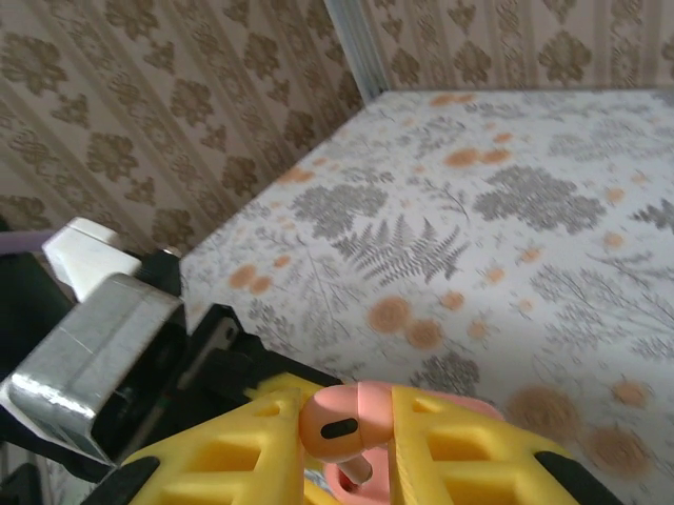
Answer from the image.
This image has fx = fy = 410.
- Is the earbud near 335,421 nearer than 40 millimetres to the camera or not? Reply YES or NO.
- NO
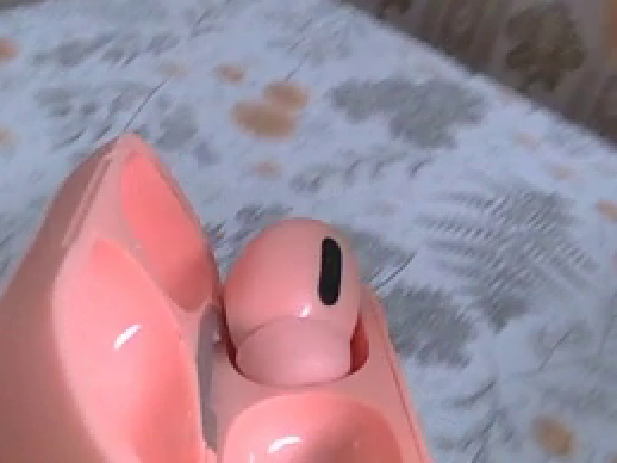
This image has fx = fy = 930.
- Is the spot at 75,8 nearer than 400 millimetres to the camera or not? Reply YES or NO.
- NO
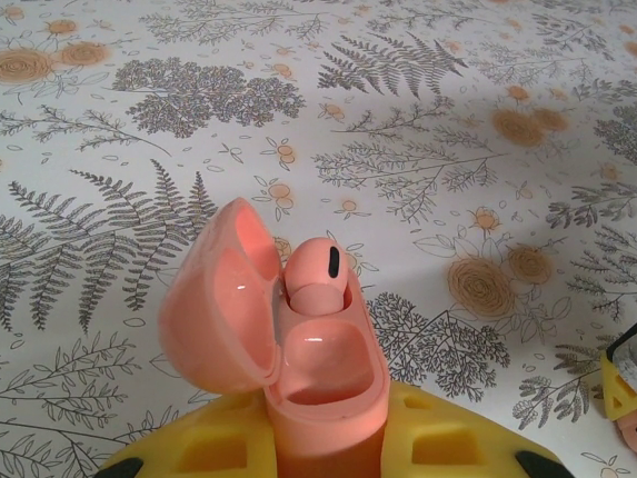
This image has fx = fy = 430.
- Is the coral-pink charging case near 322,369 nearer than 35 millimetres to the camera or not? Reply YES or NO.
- NO
